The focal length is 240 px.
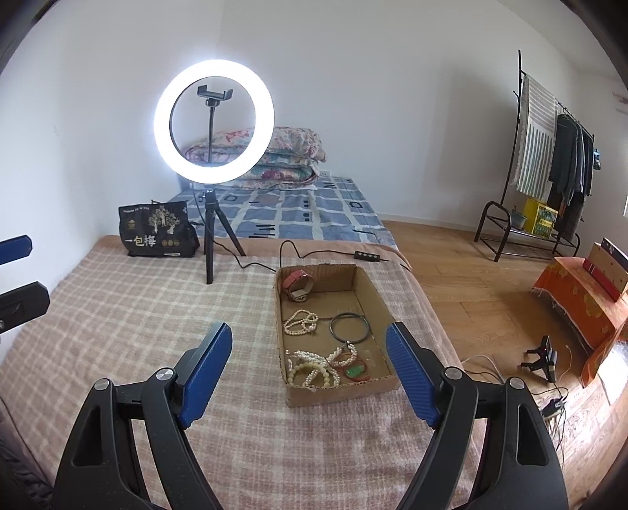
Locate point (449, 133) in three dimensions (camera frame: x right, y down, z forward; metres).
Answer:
(1.059, -0.959, 1.410)

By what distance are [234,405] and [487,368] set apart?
34.80 inches

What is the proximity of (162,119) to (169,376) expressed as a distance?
0.505 meters

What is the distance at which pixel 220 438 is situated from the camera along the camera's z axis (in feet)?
0.747

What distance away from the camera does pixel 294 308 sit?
17.52 inches

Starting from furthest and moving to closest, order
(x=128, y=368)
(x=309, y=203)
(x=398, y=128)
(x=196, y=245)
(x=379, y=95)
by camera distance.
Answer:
(x=398, y=128) > (x=379, y=95) > (x=309, y=203) > (x=196, y=245) > (x=128, y=368)

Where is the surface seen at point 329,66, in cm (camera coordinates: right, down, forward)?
(13.4, -129.7, 122.8)

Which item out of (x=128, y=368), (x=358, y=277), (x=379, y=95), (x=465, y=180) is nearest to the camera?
(x=128, y=368)

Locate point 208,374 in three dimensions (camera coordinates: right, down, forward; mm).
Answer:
(-40, 45, 83)

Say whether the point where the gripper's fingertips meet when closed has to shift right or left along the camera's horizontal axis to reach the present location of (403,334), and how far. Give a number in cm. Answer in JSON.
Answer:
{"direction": "right", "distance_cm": 4.1}

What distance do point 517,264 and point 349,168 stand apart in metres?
1.525

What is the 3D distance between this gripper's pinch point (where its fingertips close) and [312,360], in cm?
22.4

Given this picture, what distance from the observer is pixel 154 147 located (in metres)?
0.842

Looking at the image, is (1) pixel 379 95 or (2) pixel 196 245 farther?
(1) pixel 379 95

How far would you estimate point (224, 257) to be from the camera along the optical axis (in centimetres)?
58.8

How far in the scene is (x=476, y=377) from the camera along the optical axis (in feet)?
2.067

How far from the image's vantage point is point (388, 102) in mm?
1345

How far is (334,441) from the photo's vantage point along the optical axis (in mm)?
240

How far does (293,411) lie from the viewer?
0.907 ft

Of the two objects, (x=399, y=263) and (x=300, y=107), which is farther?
(x=300, y=107)

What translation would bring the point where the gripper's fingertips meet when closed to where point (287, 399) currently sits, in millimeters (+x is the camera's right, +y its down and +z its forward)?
(-28, 139, 140)

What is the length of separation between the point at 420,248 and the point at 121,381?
5.212 ft

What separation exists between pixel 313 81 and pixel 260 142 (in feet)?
4.347

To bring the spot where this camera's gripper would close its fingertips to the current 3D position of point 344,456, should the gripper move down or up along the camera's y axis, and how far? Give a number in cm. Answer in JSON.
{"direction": "down", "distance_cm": 20.1}

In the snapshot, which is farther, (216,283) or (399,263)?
(399,263)

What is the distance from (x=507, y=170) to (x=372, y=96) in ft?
4.492

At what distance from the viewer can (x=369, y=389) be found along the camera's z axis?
27.5cm
